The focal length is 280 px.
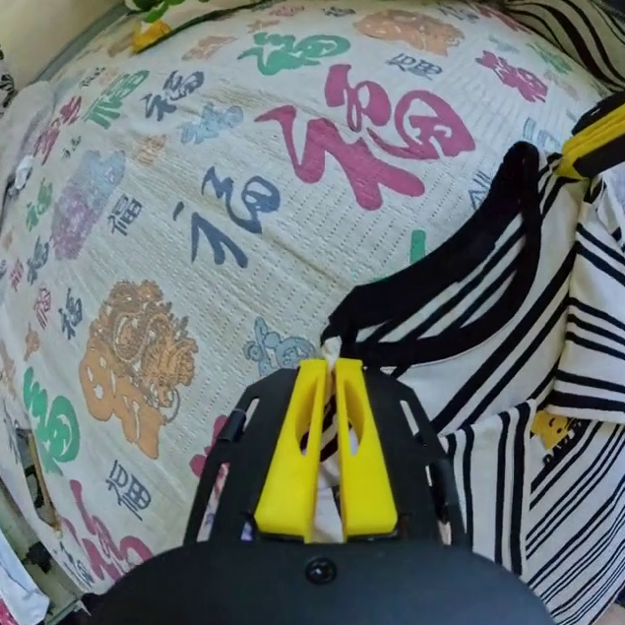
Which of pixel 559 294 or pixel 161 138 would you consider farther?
pixel 161 138

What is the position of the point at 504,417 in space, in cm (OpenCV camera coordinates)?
(17.0, 8.8, 19.6)

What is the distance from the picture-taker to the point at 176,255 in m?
0.268

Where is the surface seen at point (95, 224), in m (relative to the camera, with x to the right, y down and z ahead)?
(-0.288, -0.126, 0.300)

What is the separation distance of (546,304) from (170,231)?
0.386m

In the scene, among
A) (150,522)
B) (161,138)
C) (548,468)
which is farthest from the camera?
(161,138)

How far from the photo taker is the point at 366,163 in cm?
25.3

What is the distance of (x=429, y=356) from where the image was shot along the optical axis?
21.3 cm

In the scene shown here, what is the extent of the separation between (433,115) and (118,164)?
0.406m

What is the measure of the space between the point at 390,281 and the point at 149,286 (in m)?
0.242

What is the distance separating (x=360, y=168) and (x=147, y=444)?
0.357 metres

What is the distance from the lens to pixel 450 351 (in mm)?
211

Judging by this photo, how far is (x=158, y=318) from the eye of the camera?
0.261 m

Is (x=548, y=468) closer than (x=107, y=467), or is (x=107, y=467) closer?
(x=548, y=468)

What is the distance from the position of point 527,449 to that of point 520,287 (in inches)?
6.01

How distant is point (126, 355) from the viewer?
10.37 inches

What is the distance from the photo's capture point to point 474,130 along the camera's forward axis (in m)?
0.249

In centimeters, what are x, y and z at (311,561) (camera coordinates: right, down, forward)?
(-0.1, 4.9, 4.1)

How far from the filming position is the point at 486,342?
0.209 metres

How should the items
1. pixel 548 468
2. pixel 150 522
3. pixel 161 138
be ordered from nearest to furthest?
pixel 548 468
pixel 150 522
pixel 161 138

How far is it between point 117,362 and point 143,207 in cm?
18.1

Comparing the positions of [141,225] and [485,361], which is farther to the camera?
[141,225]

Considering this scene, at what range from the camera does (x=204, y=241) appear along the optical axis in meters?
0.263
